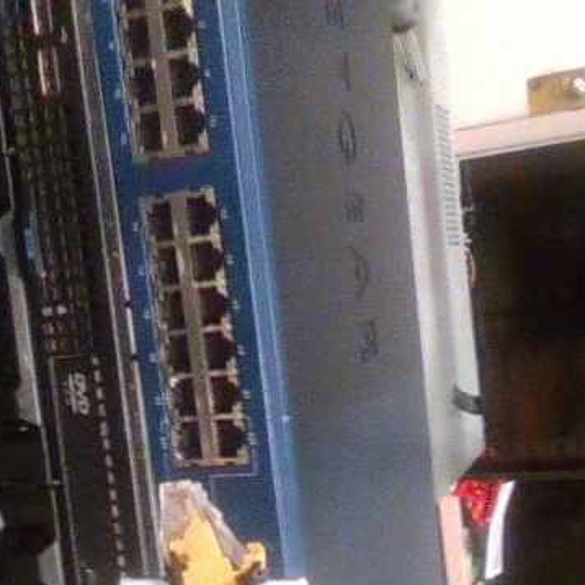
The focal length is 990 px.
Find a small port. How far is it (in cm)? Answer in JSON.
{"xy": [190, 121], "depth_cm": 30.9}
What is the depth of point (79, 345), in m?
0.322
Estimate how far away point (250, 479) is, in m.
0.317
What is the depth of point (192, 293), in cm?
31.5
